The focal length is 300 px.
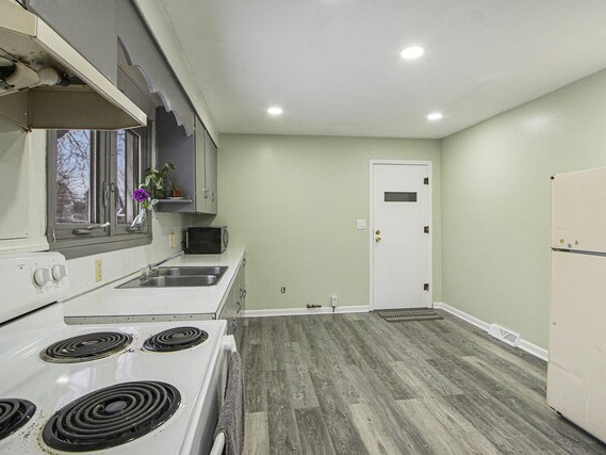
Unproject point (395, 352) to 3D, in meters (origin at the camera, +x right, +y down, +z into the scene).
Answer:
(0.88, 1.19, 2.90)

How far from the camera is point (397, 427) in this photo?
1.86 m

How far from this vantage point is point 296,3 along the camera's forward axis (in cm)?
161

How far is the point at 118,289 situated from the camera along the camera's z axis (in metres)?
1.69

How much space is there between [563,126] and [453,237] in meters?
1.80

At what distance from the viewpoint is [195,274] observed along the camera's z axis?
94.3 inches

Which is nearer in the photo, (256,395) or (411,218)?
(256,395)

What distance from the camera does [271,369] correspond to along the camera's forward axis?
2.56 m

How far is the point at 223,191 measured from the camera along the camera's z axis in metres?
3.99

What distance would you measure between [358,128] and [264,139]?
123 cm

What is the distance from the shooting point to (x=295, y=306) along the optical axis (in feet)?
13.3

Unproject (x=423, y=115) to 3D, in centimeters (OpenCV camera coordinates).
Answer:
(131, -122, 333)

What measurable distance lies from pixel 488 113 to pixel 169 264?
352 centimetres

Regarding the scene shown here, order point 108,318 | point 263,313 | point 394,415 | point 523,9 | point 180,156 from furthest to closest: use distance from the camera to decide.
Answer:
point 263,313
point 180,156
point 394,415
point 523,9
point 108,318

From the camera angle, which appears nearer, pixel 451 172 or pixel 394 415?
pixel 394 415

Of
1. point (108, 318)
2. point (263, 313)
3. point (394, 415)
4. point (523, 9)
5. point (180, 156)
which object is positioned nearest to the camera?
point (108, 318)

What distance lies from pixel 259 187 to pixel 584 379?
11.3ft

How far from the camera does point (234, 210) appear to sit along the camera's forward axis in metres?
3.99

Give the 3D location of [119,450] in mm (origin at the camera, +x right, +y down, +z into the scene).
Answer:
(-306, 372, 504)

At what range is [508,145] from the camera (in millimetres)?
3152

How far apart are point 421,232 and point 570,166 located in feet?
6.37

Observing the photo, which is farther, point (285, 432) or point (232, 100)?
point (232, 100)

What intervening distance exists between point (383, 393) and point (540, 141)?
8.60 ft
